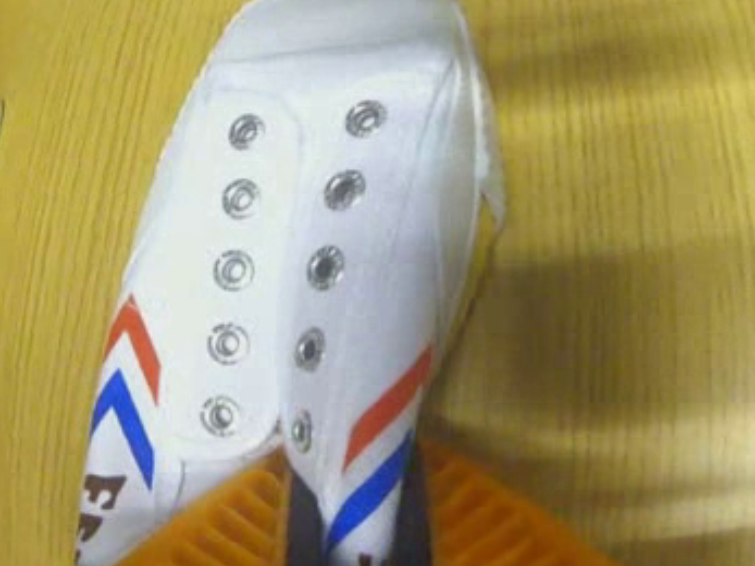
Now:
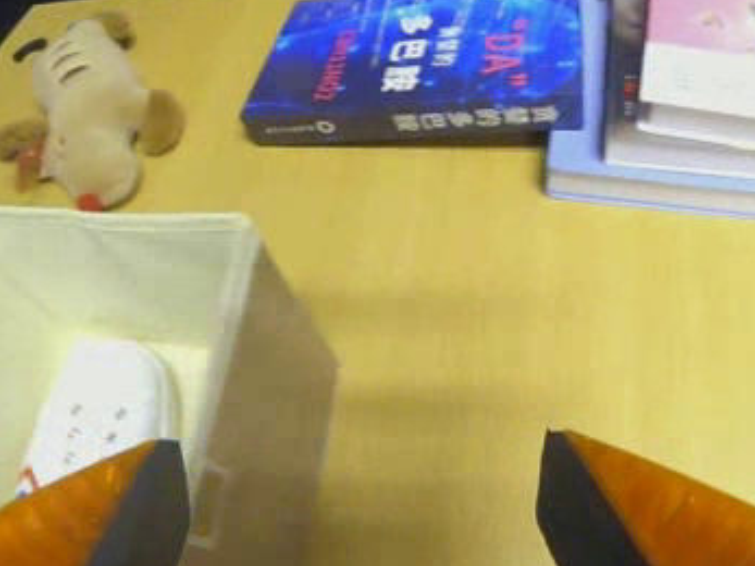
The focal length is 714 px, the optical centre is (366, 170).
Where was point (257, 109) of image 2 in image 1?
out of view
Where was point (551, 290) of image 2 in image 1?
out of view
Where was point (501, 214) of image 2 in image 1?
out of view
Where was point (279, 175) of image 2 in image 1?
out of view
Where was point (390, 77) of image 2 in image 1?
out of view
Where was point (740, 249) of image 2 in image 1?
out of view
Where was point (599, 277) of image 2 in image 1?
out of view
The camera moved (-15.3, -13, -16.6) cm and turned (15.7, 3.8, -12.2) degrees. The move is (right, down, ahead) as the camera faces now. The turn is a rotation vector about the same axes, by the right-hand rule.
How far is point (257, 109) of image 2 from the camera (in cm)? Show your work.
In image 1: out of view, so can't triangulate
Depth ≈ 56.5 cm
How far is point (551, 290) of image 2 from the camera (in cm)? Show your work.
In image 1: out of view, so can't triangulate
Depth ≈ 44.5 cm
